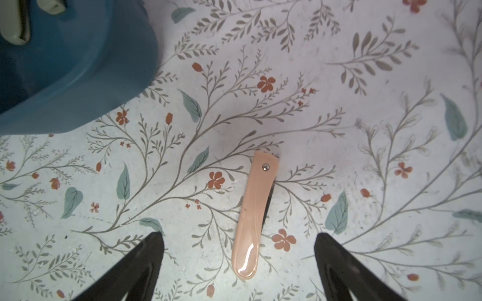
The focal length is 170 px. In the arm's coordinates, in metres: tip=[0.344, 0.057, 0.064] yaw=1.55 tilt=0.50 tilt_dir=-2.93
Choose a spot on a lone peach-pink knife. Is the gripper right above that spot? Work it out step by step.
Lone peach-pink knife: at (257, 208)
Spot straight below the gripper: (246, 214)
Error right in the image ≈ 0.009 m
Error up in the image ≈ 0.005 m
Image right, in the arm's axes = (cos(yaw), sin(yaw)) = (cos(1.55), sin(1.55)) = (0.021, 1.000)
Image up, in the arm's axes = (-sin(yaw), cos(yaw)) = (-1.000, 0.021)
Move = error right · image right + error up · image up = 0.009 · (0.021, 1.000) + 0.005 · (-1.000, 0.021) = (-0.005, 0.009) m
Target = tip + move = (0.344, 0.057) + (-0.005, 0.009) = (0.339, 0.066) m
Length of the move = √((-0.005)² + 0.009²) = 0.010 m
Lined up (within 0.02 m)? 0.010 < 0.02, so yes
